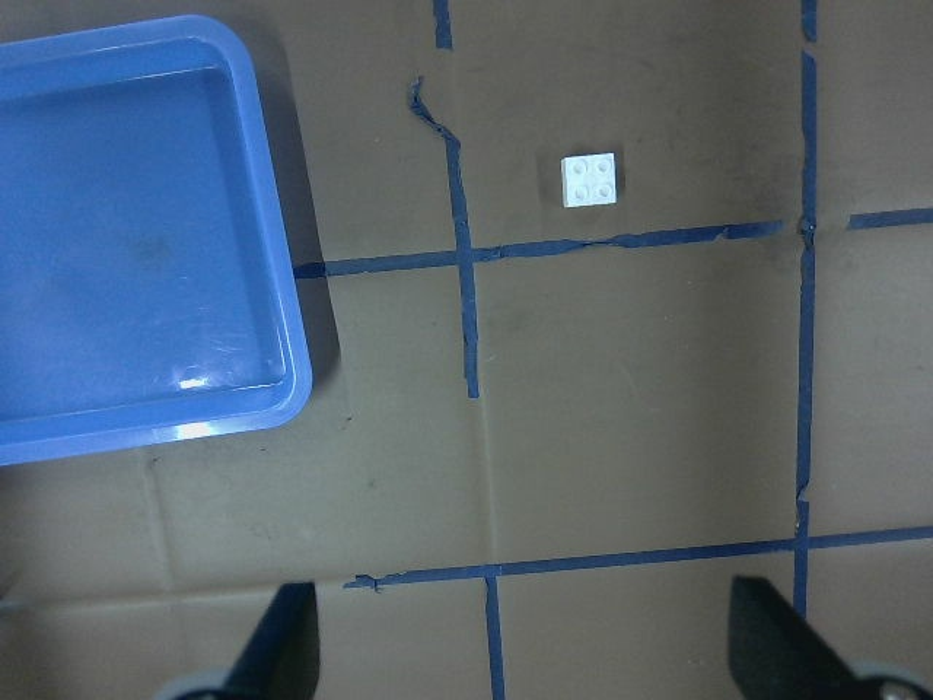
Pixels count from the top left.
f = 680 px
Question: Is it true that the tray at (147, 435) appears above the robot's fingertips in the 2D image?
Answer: yes

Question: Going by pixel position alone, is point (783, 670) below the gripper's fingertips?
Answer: yes

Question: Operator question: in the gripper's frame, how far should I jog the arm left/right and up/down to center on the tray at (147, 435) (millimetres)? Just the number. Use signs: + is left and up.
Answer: (234, -35)

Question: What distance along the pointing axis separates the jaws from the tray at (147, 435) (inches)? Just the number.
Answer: 12.0

